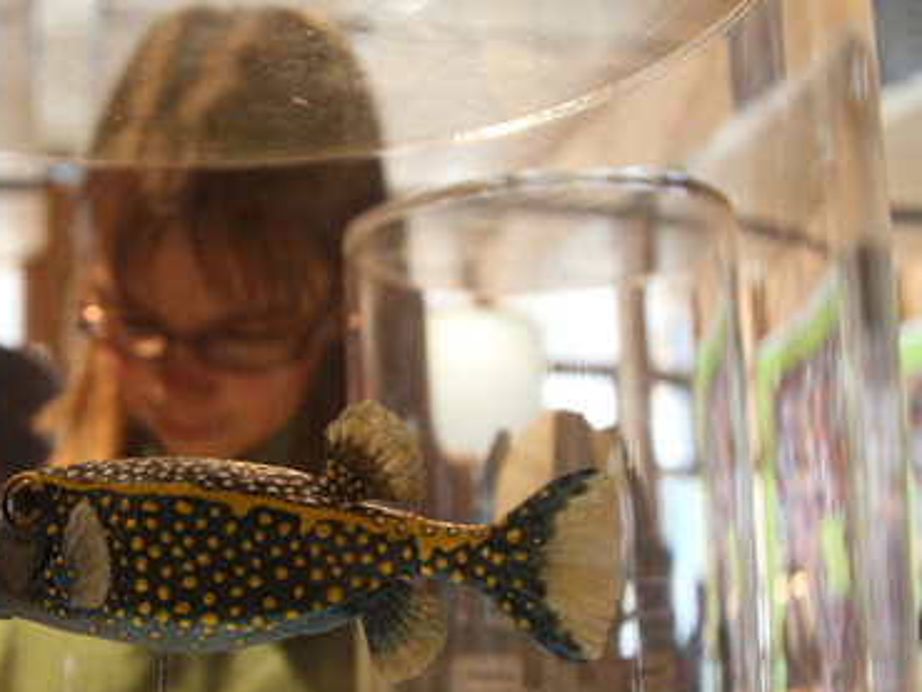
Can you tell how far the spot at (408, 373) is from the camera in centimeters? 107.9
Can you tell how far the eyeglasses is from the camera in centimeters? 106.9
Can you tell how far the spot at (708, 555) is from the camera in centimeters? 105.4
Can you tell how far the spot at (688, 550) is from the camera in centimeters? 104.8
Can you tell how far the spot at (685, 26) is from the camera in centimeters? 106.5
